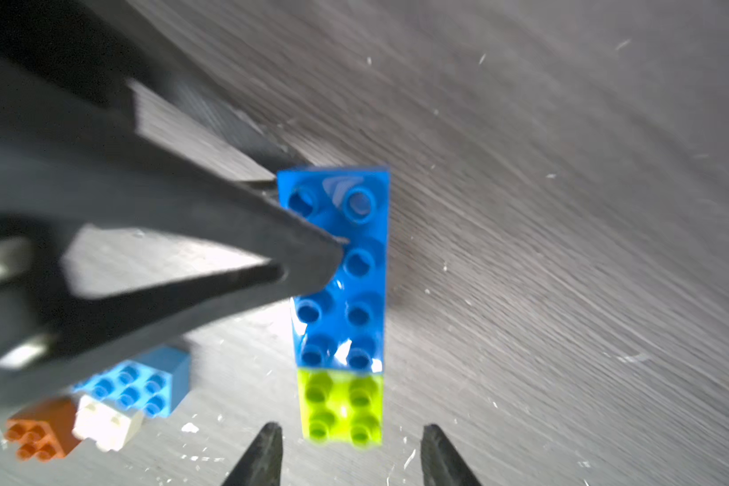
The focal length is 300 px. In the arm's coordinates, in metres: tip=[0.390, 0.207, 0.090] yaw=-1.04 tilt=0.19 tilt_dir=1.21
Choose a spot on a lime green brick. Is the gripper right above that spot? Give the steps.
Lime green brick: pixel (339, 394)
Spot straight below the gripper: (385, 409)
Offset right in the image ≈ -0.016 m
Offset up in the image ≈ 0.004 m
Image right, in the arm's axes = (cos(yaw), sin(yaw)) = (cos(-1.04), sin(-1.04)) = (0.506, -0.862)
Image up, in the arm's axes = (-sin(yaw), cos(yaw)) = (0.862, 0.506)
Move = offset right × image right + offset up × image up = -0.016 × (0.506, -0.862) + 0.004 × (0.862, 0.506) = (-0.005, 0.016) m
Target = tip + move = (0.390, 0.207) + (-0.005, 0.016) = (0.385, 0.223) m
Distance to move = √((-0.005)² + 0.016²) = 0.017 m
Lined up (within 0.02 m)? 0.017 < 0.02, so yes
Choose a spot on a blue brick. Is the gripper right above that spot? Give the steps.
Blue brick: pixel (354, 346)
Spot straight below the gripper: (385, 409)
Offset right in the image ≈ -0.011 m
Offset up in the image ≈ 0.024 m
Image right, in the arm's axes = (cos(yaw), sin(yaw)) = (cos(-1.04), sin(-1.04)) = (0.506, -0.862)
Image up, in the arm's axes = (-sin(yaw), cos(yaw)) = (0.862, 0.506)
Move = offset right × image right + offset up × image up = -0.011 × (0.506, -0.862) + 0.024 × (0.862, 0.506) = (0.015, 0.022) m
Target = tip + move = (0.390, 0.207) + (0.015, 0.022) = (0.405, 0.229) m
Distance to move = √(0.015² + 0.022²) = 0.027 m
Lined up (within 0.02 m)? 0.027 ≥ 0.02, so no
